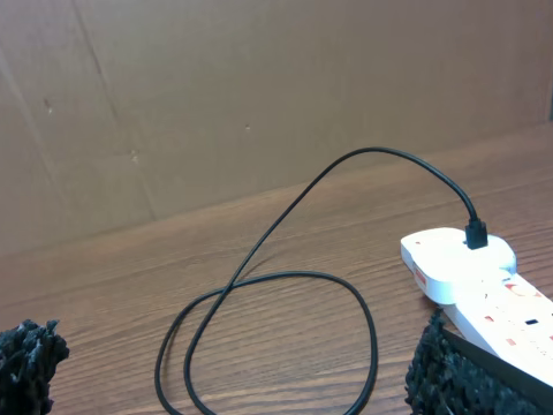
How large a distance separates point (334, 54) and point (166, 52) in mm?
249

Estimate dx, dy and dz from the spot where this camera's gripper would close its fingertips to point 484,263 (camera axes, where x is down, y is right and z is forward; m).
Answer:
(0.008, 0.166, 0.203)

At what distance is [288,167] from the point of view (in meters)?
0.629

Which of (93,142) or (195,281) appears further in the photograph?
(93,142)

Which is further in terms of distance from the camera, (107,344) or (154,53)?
(154,53)

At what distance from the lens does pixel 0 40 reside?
1.648 feet

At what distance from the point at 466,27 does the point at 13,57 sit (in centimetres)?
66.7

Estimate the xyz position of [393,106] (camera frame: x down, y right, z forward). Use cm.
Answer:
(-15.8, 18.1, 60.6)

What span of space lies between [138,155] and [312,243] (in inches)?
12.78

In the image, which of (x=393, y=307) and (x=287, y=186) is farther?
(x=287, y=186)

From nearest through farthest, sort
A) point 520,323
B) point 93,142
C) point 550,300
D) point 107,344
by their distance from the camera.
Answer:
point 520,323
point 550,300
point 107,344
point 93,142

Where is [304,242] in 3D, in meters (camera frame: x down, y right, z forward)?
(0.044, 0.034, 0.475)

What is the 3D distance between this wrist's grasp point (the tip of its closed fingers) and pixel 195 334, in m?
0.292

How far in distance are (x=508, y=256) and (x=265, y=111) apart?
0.393 meters

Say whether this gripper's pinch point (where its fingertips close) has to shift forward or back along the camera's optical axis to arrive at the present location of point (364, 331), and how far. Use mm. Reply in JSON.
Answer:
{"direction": "forward", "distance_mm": 237}

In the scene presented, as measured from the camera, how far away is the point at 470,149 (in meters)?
0.612

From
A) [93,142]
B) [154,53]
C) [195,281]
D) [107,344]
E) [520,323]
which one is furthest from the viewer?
[93,142]

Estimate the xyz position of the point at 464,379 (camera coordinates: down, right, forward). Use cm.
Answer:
(3.5, 3.8, 8.0)

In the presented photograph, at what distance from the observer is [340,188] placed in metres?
0.588

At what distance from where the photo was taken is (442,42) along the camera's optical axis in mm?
573

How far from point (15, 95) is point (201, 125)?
290 millimetres

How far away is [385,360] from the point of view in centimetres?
30.2

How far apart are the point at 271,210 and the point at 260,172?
85mm

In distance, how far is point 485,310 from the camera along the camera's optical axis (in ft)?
0.964

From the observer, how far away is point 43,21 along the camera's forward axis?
50.0 cm

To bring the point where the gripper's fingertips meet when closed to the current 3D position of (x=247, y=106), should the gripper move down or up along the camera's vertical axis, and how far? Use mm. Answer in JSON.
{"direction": "up", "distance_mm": 192}

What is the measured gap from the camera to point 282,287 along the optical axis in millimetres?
405
